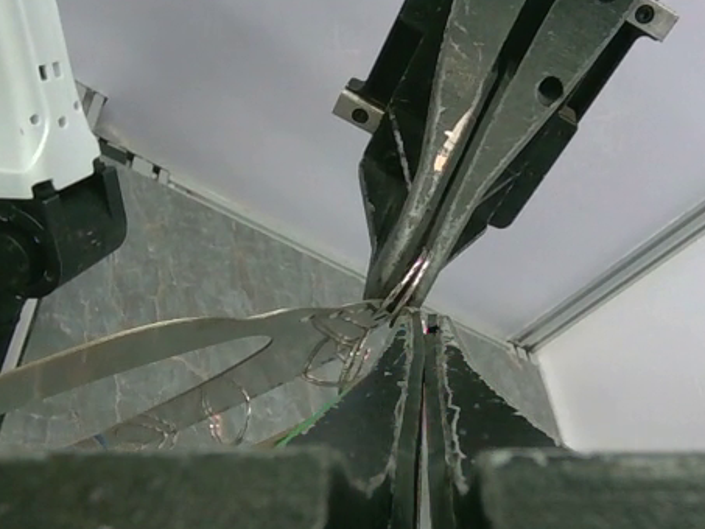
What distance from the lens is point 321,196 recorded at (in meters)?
0.854

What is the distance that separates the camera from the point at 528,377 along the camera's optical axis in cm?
99.6

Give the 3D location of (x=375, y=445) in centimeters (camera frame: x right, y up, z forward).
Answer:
(0.3, -2.1, 7.8)

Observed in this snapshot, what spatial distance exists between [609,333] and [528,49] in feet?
2.880

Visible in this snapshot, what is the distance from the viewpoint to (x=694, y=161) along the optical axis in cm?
85.3

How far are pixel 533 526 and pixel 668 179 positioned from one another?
3.125 feet

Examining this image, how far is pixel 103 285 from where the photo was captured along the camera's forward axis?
595 millimetres

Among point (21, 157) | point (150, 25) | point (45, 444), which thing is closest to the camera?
point (21, 157)

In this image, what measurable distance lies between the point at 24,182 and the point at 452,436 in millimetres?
375

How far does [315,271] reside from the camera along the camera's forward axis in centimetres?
80.1

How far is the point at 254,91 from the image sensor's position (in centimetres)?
74.4

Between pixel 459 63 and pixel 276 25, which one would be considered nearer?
pixel 459 63

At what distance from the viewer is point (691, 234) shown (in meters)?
0.917

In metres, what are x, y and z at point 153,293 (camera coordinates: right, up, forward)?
(-0.174, -0.025, 0.623)

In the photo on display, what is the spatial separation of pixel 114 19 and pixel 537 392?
0.736 meters

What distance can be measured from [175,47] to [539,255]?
564 mm

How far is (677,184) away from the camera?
0.881 m

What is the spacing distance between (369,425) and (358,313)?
96mm

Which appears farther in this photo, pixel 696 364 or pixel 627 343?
pixel 627 343

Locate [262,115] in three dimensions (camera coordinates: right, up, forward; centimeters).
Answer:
(-9.8, 16.6, 76.6)

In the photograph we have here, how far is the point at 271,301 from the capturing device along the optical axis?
28.34 inches

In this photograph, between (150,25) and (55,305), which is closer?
(55,305)

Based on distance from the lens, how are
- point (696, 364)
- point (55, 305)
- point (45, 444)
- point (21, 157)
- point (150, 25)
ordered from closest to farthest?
point (21, 157) → point (45, 444) → point (55, 305) → point (150, 25) → point (696, 364)
